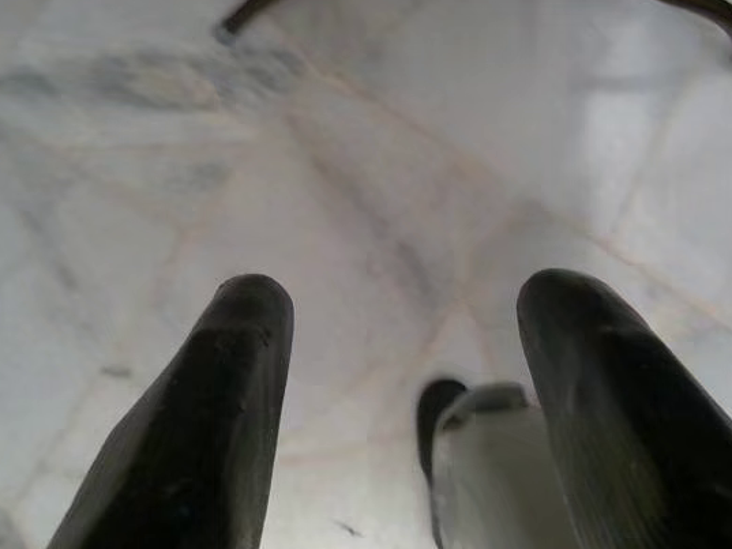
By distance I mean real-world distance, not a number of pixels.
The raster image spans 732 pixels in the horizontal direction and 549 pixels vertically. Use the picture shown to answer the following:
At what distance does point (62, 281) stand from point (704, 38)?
801 mm

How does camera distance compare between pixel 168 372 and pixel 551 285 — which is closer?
pixel 168 372

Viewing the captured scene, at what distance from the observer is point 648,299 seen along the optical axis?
625 millimetres

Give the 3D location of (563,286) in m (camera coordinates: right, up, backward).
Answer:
(0.033, -0.002, -0.093)

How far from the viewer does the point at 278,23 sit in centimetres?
65.7

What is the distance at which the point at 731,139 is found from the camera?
0.635 metres

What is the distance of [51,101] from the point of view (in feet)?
2.229

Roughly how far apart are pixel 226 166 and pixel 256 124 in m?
0.061

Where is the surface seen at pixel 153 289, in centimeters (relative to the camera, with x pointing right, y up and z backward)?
(-24.4, -1.8, -63.8)

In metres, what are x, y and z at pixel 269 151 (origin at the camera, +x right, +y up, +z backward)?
(-0.113, 0.142, -0.645)

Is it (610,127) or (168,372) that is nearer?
(168,372)

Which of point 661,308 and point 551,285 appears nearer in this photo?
point 551,285

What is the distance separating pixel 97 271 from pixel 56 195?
4.15 inches

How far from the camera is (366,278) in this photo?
630 mm

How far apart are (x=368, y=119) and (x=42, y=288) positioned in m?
0.426

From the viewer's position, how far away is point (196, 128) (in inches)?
25.61

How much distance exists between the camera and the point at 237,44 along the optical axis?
0.657 meters

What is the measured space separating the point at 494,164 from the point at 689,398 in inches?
23.62

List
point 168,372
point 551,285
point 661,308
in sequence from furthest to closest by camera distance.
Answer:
point 661,308 → point 551,285 → point 168,372

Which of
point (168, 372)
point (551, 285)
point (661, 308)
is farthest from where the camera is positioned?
point (661, 308)

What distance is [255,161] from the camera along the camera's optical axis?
0.644 metres

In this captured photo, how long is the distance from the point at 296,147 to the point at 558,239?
318mm

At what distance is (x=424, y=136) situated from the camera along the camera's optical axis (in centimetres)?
64.1
